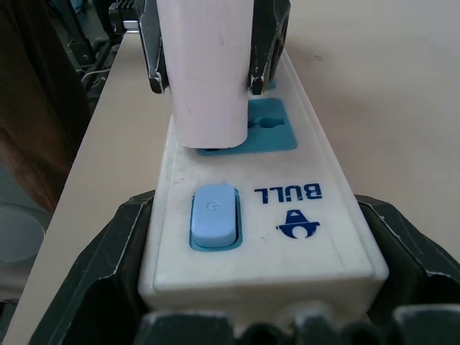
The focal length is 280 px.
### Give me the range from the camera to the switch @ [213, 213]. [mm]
70 millimeters.

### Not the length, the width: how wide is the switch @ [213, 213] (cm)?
1.1 centimeters.

